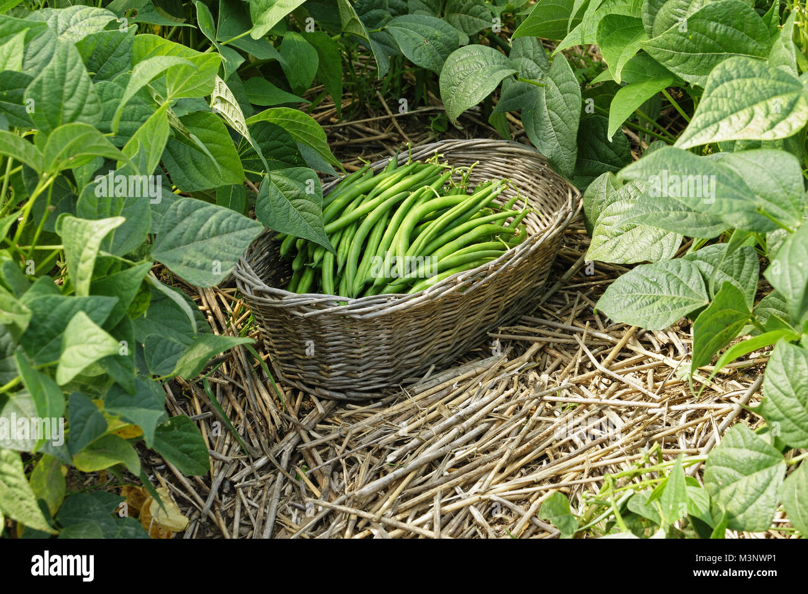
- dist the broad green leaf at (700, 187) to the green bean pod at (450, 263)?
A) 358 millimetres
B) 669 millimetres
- A) 358 millimetres
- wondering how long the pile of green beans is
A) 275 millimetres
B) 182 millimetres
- A) 275 millimetres
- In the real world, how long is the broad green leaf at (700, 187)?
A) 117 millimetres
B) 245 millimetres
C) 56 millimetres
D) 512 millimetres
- A) 117 millimetres
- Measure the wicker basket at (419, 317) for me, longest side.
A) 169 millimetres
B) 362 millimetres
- B) 362 millimetres
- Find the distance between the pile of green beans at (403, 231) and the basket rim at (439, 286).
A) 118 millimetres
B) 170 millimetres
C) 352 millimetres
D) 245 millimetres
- A) 118 millimetres
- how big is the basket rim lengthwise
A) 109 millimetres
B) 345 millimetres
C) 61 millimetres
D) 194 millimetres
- B) 345 millimetres
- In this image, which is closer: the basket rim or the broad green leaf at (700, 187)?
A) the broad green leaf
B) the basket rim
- A) the broad green leaf
